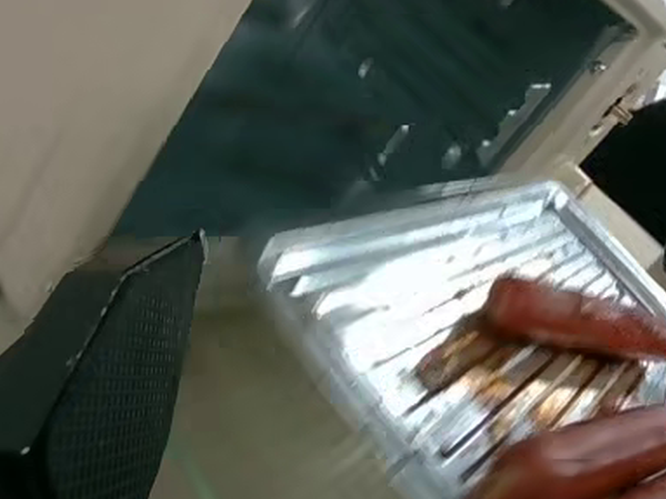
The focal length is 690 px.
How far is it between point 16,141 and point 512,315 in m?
0.199

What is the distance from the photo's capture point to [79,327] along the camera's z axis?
6.9cm

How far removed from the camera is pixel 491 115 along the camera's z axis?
0.401 meters

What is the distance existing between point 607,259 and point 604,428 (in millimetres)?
218

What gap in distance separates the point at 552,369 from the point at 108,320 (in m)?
0.250

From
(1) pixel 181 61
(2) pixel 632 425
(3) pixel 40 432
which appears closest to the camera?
(3) pixel 40 432

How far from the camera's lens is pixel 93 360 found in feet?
0.223

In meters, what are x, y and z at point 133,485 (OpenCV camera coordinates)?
(-0.021, 0.025, 0.076)

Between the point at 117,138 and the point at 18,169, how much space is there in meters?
0.046

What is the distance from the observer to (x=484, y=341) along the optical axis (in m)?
0.290

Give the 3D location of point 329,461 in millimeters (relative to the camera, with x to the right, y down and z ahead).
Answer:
(-1, 81, 266)

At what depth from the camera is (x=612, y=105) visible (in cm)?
38.6

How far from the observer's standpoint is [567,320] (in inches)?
11.59

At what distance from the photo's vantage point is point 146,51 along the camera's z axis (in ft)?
0.542

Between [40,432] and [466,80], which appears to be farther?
[466,80]

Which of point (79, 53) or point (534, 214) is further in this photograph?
point (534, 214)

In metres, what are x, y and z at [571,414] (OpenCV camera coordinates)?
(0.095, 0.066, 0.269)

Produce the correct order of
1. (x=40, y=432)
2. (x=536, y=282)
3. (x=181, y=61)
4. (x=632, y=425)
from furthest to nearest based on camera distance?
(x=536, y=282) > (x=632, y=425) > (x=181, y=61) > (x=40, y=432)

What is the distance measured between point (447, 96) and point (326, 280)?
16.6 centimetres

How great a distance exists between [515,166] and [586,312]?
5.55 inches

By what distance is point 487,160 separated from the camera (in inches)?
16.69

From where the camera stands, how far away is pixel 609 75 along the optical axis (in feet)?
1.234
